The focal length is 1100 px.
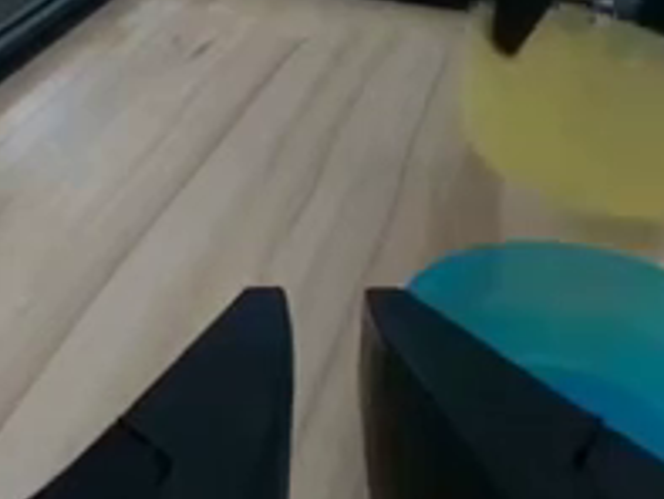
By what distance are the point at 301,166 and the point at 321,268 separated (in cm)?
9.1

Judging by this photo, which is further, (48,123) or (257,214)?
(48,123)

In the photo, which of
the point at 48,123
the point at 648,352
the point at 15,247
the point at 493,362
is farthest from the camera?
the point at 48,123

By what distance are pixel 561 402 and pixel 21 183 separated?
0.45 m

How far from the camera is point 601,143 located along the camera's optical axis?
492 millimetres

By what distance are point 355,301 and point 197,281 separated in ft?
0.21

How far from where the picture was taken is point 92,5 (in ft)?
2.28

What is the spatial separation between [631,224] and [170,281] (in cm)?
20.4

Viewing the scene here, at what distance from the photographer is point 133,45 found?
0.65m

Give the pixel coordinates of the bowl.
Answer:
(608, 119)

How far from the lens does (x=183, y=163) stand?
1.718 feet

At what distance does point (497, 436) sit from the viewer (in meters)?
0.07

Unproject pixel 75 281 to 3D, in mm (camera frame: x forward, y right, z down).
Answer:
(431, -103, 12)

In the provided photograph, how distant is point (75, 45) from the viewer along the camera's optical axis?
2.125 feet

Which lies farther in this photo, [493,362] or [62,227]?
[62,227]

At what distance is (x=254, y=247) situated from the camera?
18.28 inches

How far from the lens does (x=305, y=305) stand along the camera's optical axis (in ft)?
1.41

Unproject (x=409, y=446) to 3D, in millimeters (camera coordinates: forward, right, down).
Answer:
(88, 6, 15)
